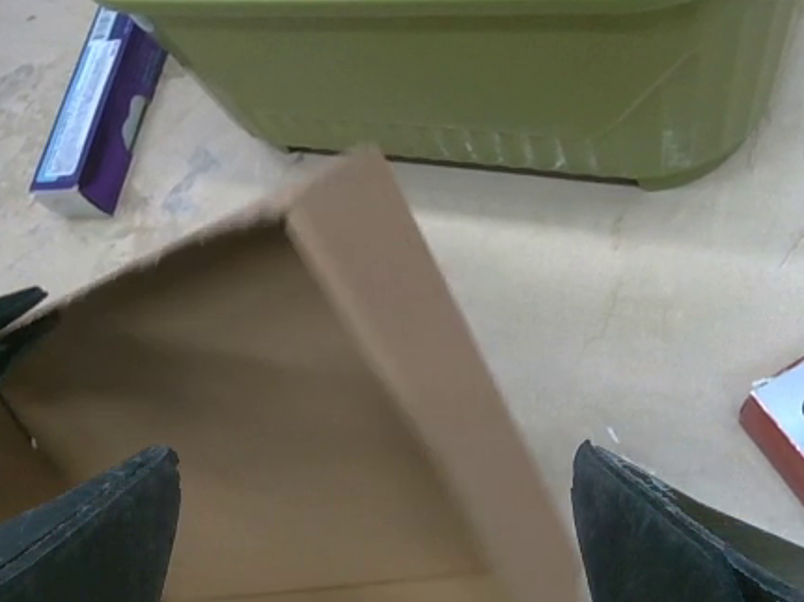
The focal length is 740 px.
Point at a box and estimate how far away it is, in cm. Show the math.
Pixel: (84, 164)
Edge pixels: (63, 104), (137, 130)
Span in pixels = √((137 - 63)² + (130 - 104)²) = 78 px
Physical span ≈ 5.6 cm
Distance from the camera = focal length · physical span / span in pixels = 740 · 5.6 / 78 = 53.1 cm
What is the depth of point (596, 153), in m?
0.38
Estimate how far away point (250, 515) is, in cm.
34.1
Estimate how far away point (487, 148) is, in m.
0.41
